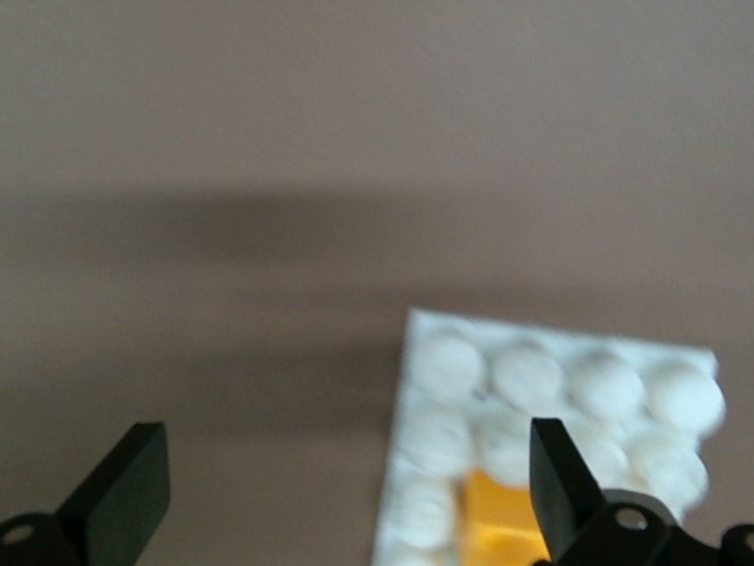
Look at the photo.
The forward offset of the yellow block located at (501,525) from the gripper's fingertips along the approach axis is 2.5 inches.
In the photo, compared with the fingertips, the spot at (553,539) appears lower.
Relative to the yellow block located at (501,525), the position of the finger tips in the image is higher.
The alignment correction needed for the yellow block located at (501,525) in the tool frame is 2.1 inches to the right and 2.7 inches down.
